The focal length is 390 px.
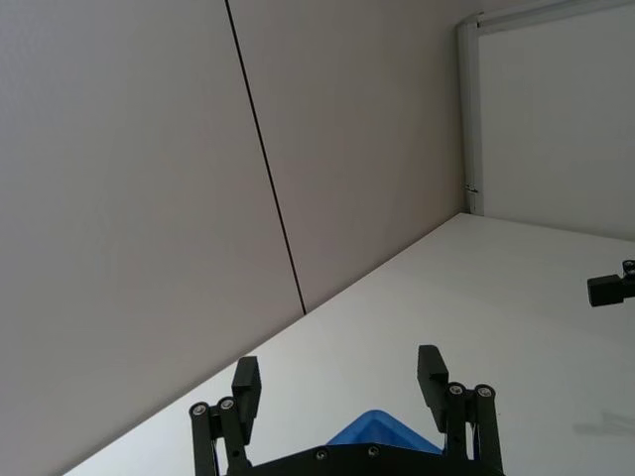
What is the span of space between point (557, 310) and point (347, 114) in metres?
0.38

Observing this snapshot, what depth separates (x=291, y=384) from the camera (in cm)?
45.8

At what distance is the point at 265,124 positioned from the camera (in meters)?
0.49

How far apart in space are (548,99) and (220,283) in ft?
1.86

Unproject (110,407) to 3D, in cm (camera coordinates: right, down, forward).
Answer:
(-22.9, 19.2, 42.6)

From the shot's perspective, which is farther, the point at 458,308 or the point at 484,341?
the point at 458,308

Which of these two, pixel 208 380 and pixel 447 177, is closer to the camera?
pixel 208 380

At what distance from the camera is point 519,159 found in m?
0.68

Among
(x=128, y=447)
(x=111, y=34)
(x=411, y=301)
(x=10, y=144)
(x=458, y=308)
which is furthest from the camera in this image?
(x=411, y=301)

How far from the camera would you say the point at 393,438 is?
301 mm

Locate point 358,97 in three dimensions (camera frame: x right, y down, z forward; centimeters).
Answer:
(5.8, -19.9, 57.7)

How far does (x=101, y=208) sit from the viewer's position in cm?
38.7

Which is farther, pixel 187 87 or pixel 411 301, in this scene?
pixel 411 301

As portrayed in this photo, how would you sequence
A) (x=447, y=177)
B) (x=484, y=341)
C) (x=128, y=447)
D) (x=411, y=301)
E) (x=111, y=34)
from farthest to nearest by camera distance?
1. (x=447, y=177)
2. (x=411, y=301)
3. (x=484, y=341)
4. (x=128, y=447)
5. (x=111, y=34)

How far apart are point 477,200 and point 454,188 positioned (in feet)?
0.17

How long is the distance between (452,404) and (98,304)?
378 mm

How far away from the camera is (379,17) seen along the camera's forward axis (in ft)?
1.87

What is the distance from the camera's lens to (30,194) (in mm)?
348

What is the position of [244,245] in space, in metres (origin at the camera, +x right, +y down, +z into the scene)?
(-0.096, 0.017, 0.503)

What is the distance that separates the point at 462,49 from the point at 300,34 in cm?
34.7

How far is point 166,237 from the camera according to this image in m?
0.43

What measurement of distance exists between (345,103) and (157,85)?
0.871 feet

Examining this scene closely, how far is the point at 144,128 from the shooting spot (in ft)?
1.31
